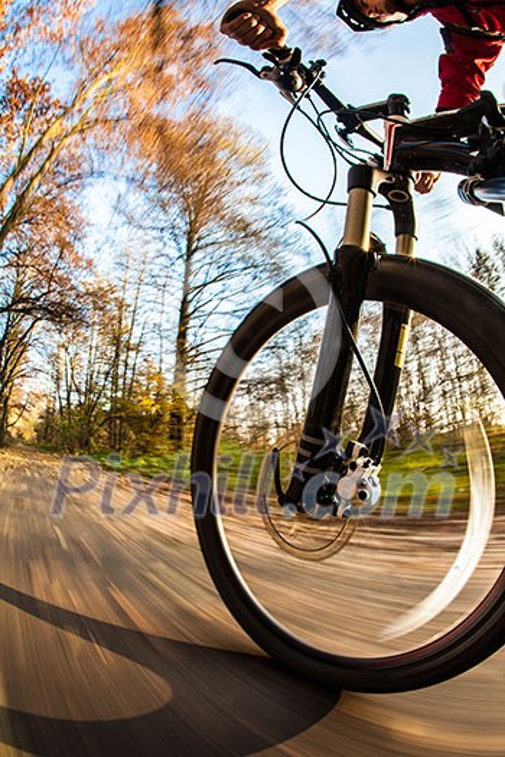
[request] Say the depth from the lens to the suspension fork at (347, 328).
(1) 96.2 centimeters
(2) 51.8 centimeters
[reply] 1
